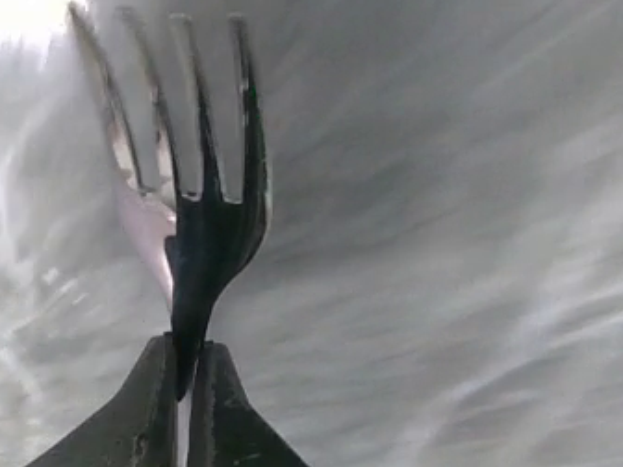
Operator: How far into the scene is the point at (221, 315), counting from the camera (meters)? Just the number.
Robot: 0.17
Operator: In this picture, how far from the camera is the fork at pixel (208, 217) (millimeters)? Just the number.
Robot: 138
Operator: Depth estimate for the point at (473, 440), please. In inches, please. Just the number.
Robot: 8
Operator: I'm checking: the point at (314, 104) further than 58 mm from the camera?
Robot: yes
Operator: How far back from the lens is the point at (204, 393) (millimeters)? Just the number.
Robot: 106
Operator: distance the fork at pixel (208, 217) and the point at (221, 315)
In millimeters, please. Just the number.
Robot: 38
